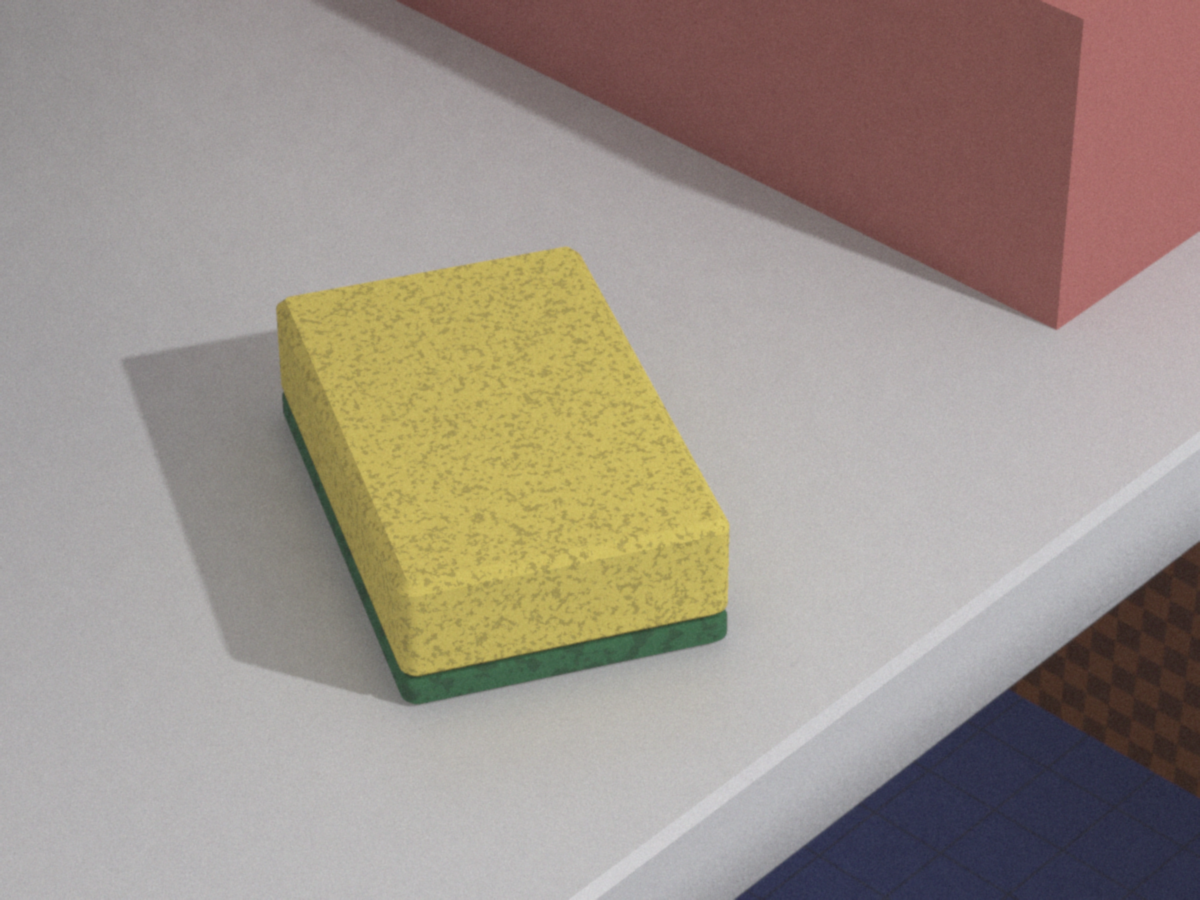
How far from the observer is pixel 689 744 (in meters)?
0.67

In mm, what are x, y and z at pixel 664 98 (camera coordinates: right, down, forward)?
(14, -78, 830)

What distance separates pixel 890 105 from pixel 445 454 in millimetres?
143

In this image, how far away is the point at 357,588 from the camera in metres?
0.71

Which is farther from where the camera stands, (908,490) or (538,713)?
(908,490)

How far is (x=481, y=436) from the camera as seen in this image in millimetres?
700

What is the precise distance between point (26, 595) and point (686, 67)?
0.669 feet

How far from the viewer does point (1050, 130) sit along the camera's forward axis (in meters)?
0.75

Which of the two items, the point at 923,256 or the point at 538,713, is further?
the point at 923,256

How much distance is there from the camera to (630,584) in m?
0.68

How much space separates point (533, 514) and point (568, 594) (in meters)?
0.02

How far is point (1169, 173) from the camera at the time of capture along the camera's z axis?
78.3cm

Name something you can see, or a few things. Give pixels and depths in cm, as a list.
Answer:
- sponge (500, 475): 69.0 cm

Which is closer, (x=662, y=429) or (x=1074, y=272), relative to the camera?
(x=662, y=429)

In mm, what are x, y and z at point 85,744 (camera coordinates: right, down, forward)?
(-93, 53, 674)

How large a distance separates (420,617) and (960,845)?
3.374ft

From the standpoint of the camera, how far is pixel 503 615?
67.4cm

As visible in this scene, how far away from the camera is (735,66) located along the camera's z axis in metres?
0.81
